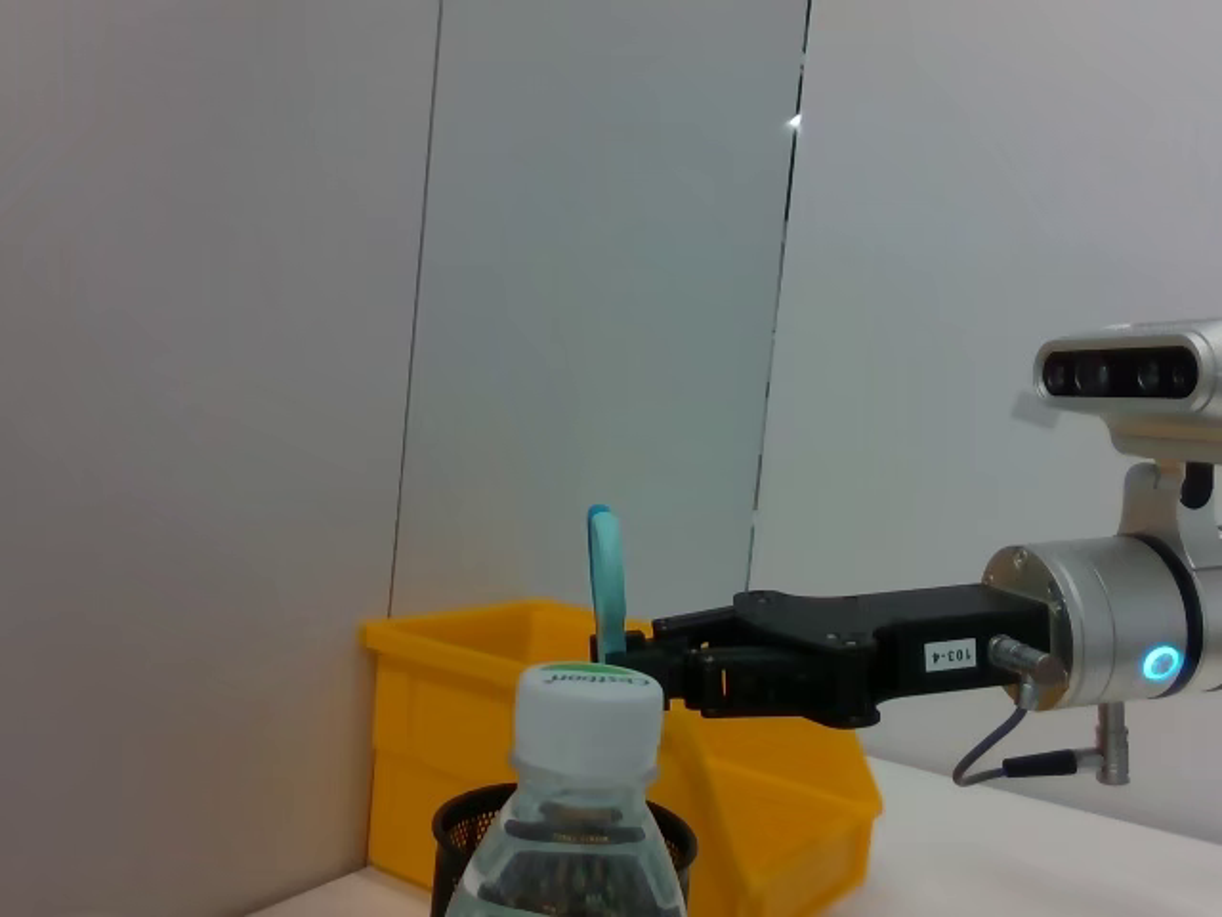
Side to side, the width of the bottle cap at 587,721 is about 30 mm.
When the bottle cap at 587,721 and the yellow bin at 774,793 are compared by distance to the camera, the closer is the bottle cap.
